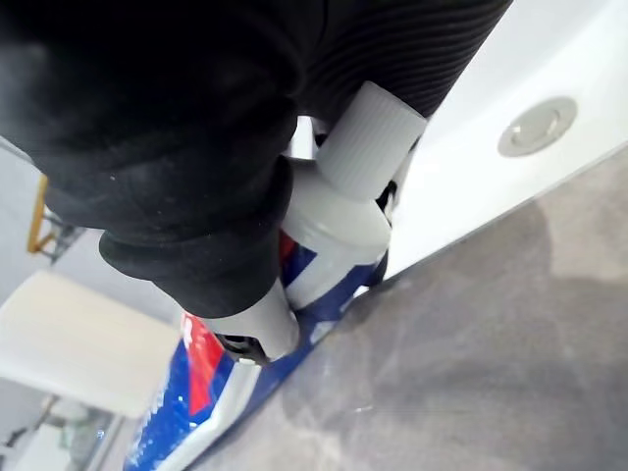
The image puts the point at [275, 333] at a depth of 9.4 centimetres.
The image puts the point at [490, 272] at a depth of 7.6 centimetres.
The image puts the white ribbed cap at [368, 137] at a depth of 8.4 centimetres.
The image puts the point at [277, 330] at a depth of 9.4 centimetres.
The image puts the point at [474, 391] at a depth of 7.8 centimetres.
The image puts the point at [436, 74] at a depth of 7.7 centimetres.
